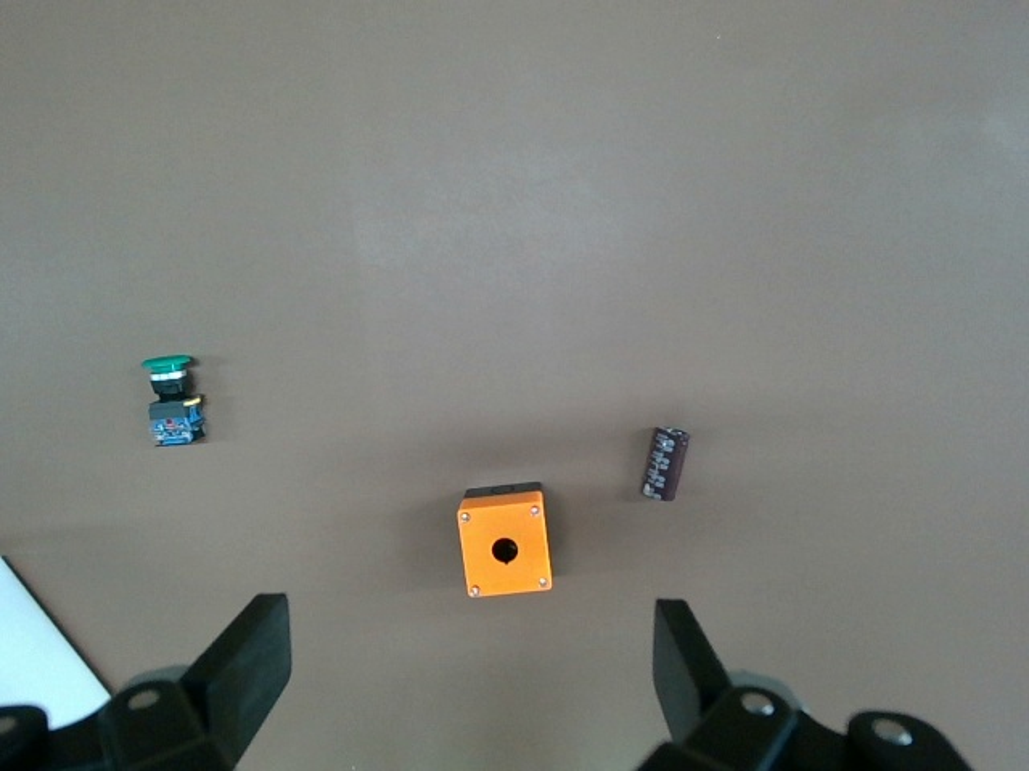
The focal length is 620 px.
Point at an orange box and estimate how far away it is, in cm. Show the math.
Location: (502, 521)
Edges: (497, 487), (509, 593)
Size in pixels = √((509 - 497)² + (593 - 487)²) = 107 px
Real size ≈ 9.0 cm
Distance from the camera = focal length × real size / size in pixels = 620 × 9.0 / 107 = 52.1 cm
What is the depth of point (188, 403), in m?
0.553
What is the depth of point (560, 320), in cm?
55.6
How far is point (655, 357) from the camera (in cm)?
55.9
